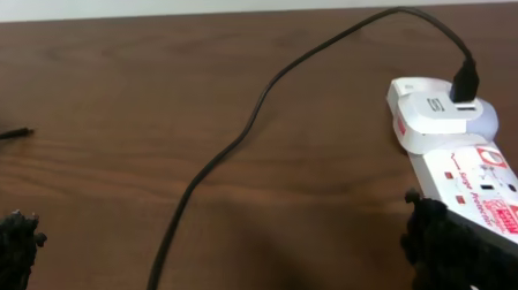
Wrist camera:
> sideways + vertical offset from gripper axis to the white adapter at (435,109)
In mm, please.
It's 173 mm to the right and 50 mm down.
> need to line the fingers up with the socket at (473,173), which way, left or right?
Confirmed: right.
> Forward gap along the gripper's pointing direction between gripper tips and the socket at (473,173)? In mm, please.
Estimated 162 mm.
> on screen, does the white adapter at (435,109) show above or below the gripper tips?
The white adapter at (435,109) appears above the gripper tips in the picture.
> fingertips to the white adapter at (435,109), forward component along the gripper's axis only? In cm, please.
About 19.1 cm.
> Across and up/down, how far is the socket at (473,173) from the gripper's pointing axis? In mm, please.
To line the gripper up with the socket at (473,173) in its own frame, it should move 196 mm to the right and 89 mm down.
